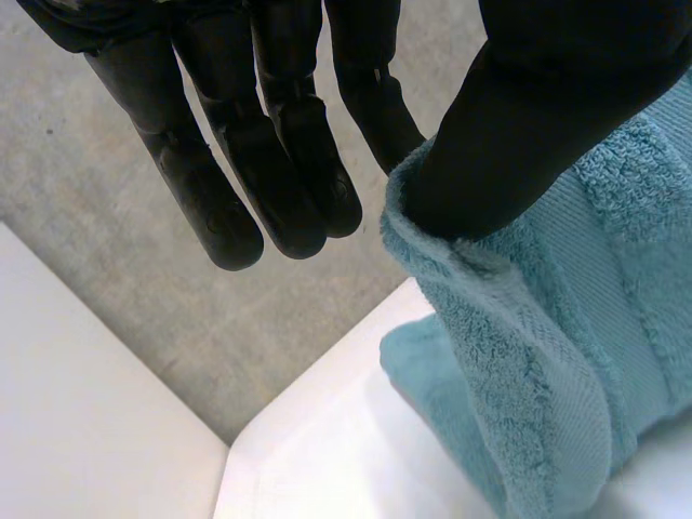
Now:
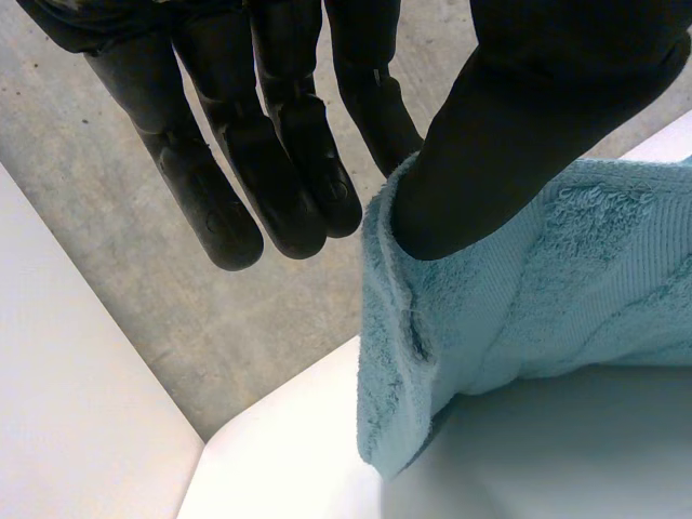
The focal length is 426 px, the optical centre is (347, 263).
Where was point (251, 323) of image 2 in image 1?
[258, 318]
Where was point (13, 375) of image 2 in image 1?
[11, 407]
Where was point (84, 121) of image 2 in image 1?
[49, 131]
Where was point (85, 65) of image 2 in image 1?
[39, 71]
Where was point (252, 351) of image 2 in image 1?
[263, 346]
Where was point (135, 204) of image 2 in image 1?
[117, 212]
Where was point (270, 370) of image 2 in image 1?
[285, 362]
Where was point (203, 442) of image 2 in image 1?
[227, 446]
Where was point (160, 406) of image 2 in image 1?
[177, 415]
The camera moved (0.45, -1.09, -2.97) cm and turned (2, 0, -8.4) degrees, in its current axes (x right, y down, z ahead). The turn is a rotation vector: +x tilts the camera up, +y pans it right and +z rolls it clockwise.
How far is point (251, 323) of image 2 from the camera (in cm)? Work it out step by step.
In image 1: (258, 318)
Lens distortion: small
Corrected for the turn = (258, 318) rotated by (-2, 0, 8.4) degrees = (249, 319)
Disparity in y = 319 - 323 = -4 px, too small to triangulate
Depth by eye ~ 63.5 cm
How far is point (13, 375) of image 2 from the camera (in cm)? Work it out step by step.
In image 1: (11, 407)
Lens distortion: small
Corrected for the turn = (11, 407) rotated by (-2, 0, 8.4) degrees = (-11, 372)
Disparity in x = -11 - 13 = -24 px
Pixels from centre = -11 - 347 = -358 px
Depth = (focal length * move right - pixels from centre * move ahead) / disparity = (426 * 0.45 - (-358) * (-2.97)) / (-24) = (191.7 - 1063.26) / (-24) = -871.56 / (-24) = 36.3 cm
